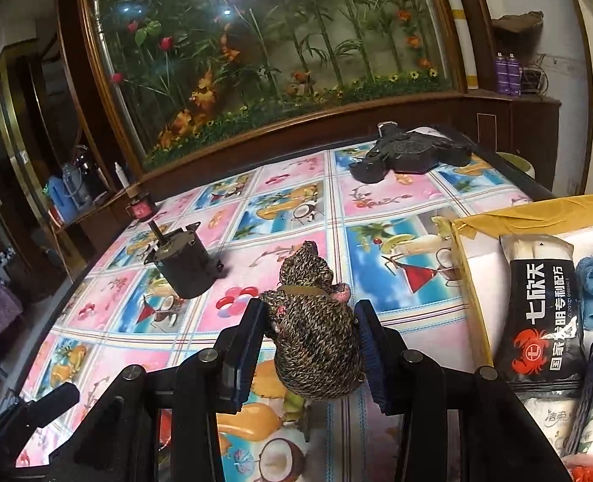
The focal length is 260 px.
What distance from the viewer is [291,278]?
11.6 cm

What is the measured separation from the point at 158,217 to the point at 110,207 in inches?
41.11

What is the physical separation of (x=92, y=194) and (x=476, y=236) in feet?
6.224

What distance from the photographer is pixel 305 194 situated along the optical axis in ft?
1.262

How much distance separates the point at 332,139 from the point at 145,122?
104.0 centimetres

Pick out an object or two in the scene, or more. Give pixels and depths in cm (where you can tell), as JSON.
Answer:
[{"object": "cardboard box", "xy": [465, 238]}, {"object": "knitted toy", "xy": [316, 328], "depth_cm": 9.8}]

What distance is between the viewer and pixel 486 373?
0.058m

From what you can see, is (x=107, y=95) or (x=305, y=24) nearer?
(x=305, y=24)

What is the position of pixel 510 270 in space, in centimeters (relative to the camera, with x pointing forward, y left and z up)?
(13.1, -14.2, -1.9)

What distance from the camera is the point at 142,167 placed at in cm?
130.2

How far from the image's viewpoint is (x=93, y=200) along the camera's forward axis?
1.278 meters

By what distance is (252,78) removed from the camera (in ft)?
3.498

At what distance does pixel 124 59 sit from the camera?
965 millimetres

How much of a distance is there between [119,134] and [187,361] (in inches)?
62.70

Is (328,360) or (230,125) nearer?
(328,360)

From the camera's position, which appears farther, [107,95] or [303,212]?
[107,95]

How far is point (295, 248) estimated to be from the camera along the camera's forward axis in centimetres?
28.3

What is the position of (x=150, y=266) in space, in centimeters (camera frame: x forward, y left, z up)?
(35.9, 22.5, -3.9)
